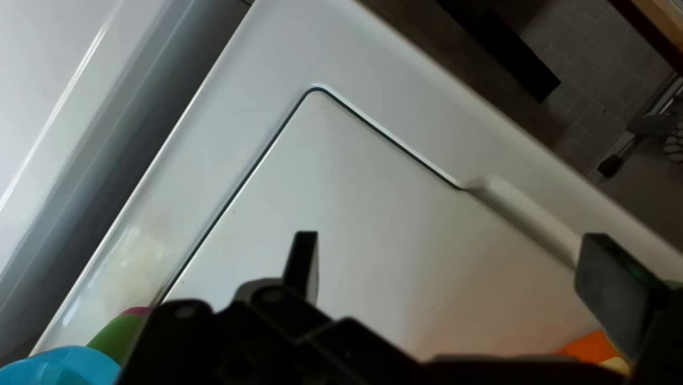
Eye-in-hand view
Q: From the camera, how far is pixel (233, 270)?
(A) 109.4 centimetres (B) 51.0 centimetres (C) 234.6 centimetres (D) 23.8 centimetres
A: B
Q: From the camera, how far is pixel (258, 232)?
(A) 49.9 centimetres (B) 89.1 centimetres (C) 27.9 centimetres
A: A
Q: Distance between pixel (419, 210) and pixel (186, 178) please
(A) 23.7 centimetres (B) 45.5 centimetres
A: A
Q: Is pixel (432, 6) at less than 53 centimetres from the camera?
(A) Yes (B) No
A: B
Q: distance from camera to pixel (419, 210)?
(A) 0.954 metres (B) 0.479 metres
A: B
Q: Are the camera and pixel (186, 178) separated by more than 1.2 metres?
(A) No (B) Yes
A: A
